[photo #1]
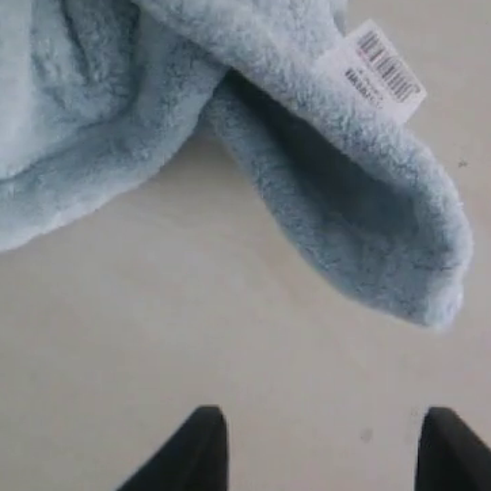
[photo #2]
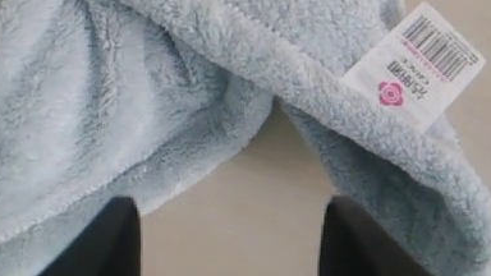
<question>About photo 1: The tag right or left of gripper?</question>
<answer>right</answer>
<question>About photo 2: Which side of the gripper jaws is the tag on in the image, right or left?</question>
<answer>right</answer>
